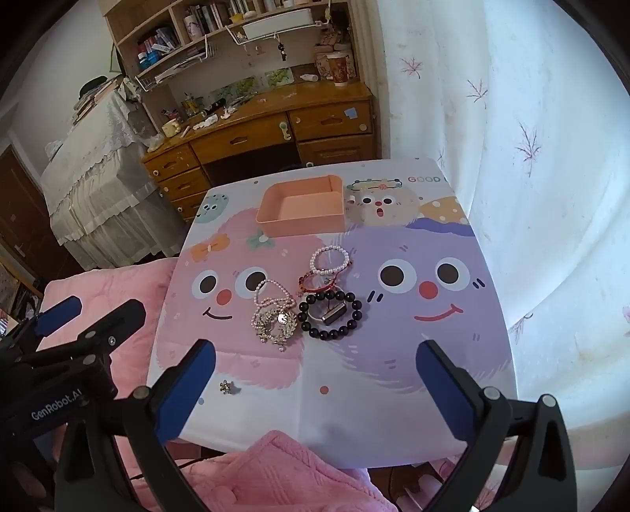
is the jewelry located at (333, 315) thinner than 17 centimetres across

Yes

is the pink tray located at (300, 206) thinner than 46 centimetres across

Yes

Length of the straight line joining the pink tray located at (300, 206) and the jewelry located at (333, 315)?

28 centimetres

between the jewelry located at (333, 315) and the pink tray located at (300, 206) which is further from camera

The pink tray

